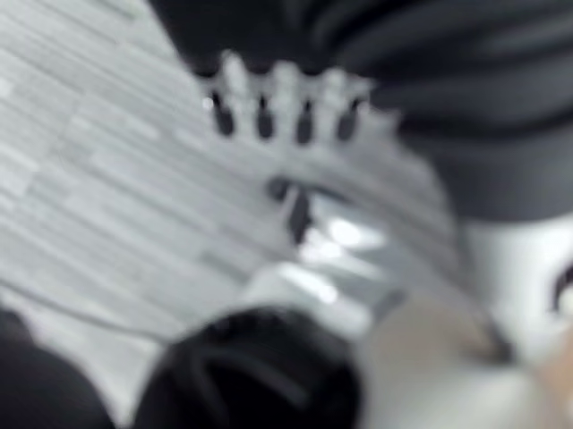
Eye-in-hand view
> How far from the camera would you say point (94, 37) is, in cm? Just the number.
56.6
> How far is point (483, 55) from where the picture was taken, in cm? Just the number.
8.9
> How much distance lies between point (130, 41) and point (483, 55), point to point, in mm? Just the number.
694
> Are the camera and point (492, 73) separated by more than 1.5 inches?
yes
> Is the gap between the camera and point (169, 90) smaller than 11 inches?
no
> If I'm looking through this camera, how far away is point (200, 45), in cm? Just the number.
13.9
